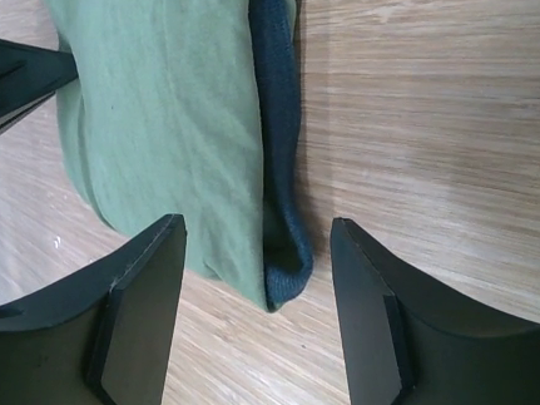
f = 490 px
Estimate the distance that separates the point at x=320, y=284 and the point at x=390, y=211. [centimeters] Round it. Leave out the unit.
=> 5
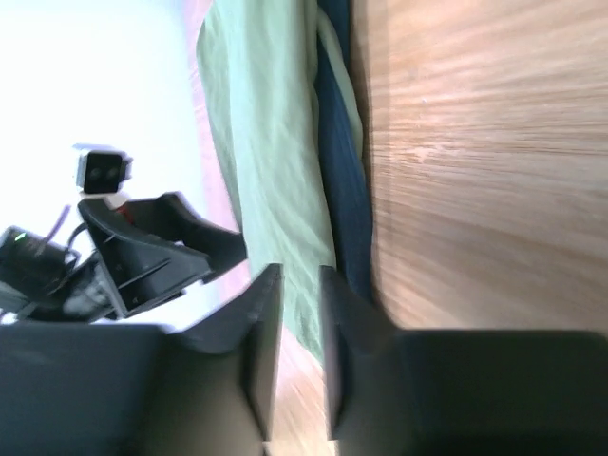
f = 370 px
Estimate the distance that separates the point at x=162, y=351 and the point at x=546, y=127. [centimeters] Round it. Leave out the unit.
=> 10
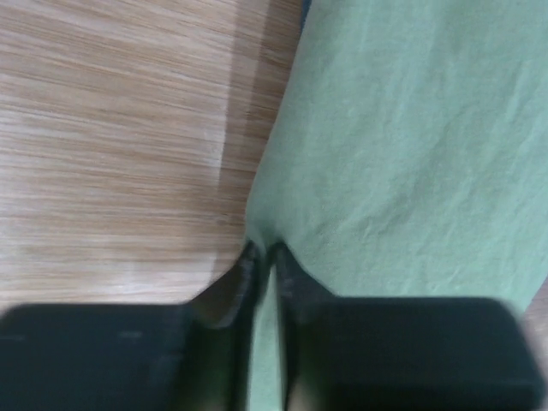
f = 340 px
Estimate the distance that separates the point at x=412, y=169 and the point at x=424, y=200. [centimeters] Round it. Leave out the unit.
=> 2
